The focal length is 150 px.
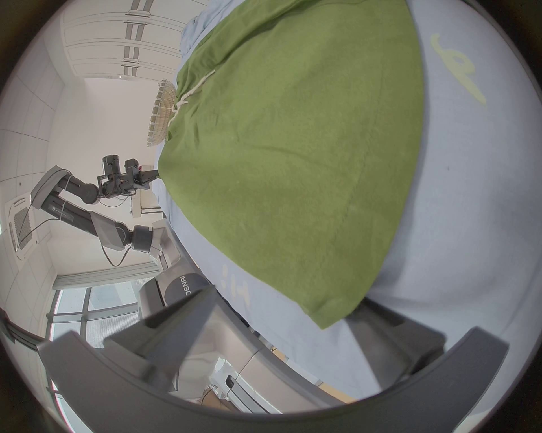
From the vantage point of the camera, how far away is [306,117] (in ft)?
0.24

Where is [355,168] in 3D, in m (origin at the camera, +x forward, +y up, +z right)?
(0.060, 0.022, 0.039)

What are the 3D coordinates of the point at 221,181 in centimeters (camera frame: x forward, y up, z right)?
(12.2, 3.0, -4.3)

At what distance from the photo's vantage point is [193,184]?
14.6 cm

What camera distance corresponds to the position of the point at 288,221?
0.266ft

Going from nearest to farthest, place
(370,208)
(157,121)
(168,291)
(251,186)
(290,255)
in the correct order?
(370,208) → (290,255) → (251,186) → (168,291) → (157,121)

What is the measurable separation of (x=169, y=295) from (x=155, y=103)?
20.25 inches

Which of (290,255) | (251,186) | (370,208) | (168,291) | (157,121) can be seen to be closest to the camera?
(370,208)

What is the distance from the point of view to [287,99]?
0.08 meters

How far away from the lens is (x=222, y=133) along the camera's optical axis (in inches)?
5.07

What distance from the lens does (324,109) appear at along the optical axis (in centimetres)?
6.7

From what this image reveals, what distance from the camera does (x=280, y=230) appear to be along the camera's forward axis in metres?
0.08

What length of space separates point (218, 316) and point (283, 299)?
0.14 meters

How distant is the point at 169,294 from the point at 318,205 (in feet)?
0.86

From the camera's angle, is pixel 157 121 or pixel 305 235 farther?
pixel 157 121

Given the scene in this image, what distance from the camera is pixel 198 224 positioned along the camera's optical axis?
0.13 m

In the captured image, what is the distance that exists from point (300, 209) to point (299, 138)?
0.04m

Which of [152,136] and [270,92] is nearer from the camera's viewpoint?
[270,92]

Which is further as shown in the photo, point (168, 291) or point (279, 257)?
point (168, 291)

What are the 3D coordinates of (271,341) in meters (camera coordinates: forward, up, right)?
(0.101, -0.106, 0.001)

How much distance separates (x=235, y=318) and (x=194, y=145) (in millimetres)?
242

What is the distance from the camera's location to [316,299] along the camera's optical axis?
0.07 meters

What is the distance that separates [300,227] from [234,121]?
11.3cm
